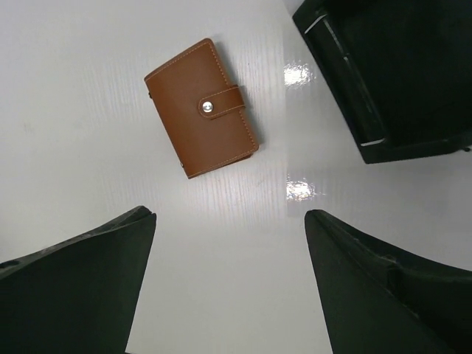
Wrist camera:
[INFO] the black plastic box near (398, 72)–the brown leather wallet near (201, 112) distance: 16.3 cm
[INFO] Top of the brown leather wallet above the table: 2.1 cm
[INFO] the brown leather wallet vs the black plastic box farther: the brown leather wallet
